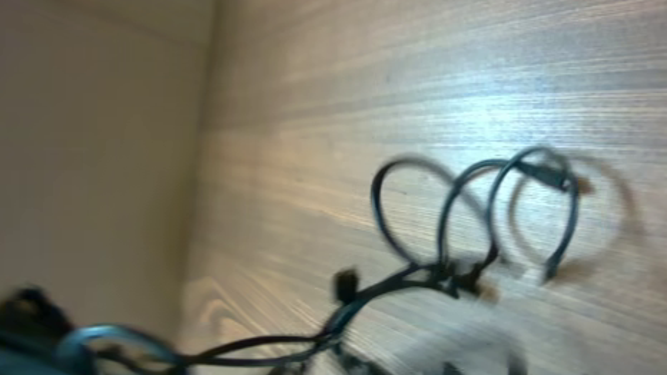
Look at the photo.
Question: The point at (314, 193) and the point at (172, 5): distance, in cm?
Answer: About 52.9 centimeters apart.

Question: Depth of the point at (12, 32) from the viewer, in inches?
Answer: Close to 31.0 inches.

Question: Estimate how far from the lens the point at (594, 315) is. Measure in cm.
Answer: Maybe 32.0 centimeters.

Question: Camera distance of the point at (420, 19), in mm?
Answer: It's 493 millimeters away.

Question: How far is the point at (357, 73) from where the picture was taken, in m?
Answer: 0.571 meters.

